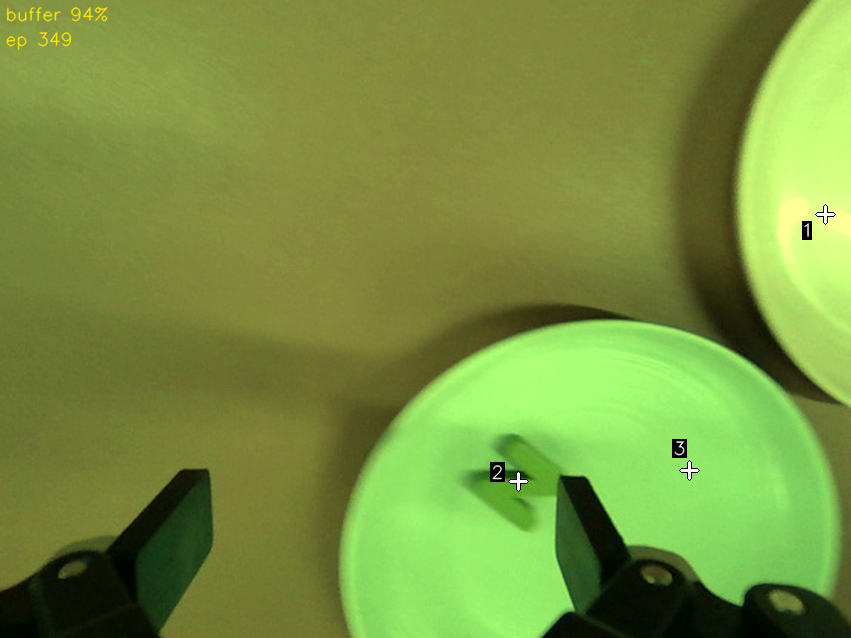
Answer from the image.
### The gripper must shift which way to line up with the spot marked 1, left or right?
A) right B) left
A)

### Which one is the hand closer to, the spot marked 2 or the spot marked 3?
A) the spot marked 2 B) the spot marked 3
A)

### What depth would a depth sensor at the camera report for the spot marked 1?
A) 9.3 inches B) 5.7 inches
A)

